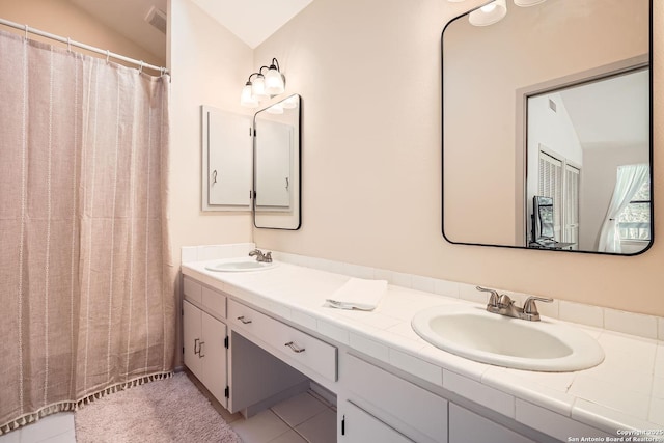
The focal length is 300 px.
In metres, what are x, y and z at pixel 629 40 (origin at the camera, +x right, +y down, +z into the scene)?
(0.87, -0.53, 0.89)

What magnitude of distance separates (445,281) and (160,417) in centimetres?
166

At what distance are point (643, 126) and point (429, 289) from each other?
878 mm

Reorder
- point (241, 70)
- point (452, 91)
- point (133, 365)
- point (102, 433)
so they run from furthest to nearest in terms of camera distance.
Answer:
point (241, 70), point (133, 365), point (102, 433), point (452, 91)

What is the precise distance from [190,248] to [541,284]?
79.5 inches

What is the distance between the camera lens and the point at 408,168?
1419 millimetres

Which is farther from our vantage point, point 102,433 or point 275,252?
point 275,252

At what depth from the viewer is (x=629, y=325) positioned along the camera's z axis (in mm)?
885

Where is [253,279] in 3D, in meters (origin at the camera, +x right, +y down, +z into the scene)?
(-0.40, 0.30, 1.57)

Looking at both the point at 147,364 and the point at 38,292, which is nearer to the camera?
the point at 38,292

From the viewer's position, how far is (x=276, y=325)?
4.08ft

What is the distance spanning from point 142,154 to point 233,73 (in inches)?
36.4

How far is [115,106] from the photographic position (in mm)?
1835

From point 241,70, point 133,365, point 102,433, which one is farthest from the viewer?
point 241,70

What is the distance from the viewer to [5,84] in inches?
59.4

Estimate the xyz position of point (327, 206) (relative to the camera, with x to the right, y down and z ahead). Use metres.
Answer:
(-0.03, -0.09, 1.84)

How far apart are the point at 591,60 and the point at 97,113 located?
2.33m

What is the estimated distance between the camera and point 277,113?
7.07 feet

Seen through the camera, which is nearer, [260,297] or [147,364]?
[260,297]

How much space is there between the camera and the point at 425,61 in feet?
4.42

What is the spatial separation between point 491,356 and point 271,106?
2.05 meters

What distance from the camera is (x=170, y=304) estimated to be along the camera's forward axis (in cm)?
201

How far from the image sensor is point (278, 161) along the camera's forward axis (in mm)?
2166
